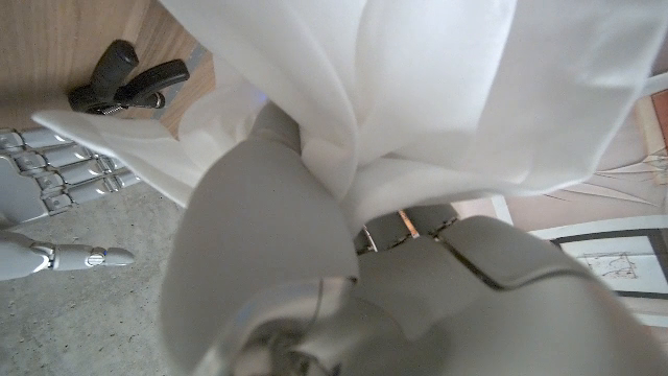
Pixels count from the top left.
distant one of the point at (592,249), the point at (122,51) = point at (592,249)
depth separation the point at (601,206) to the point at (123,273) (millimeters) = 330
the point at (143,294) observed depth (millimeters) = 665
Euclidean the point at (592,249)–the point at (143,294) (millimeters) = 990
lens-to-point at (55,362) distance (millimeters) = 540
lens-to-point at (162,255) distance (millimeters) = 715
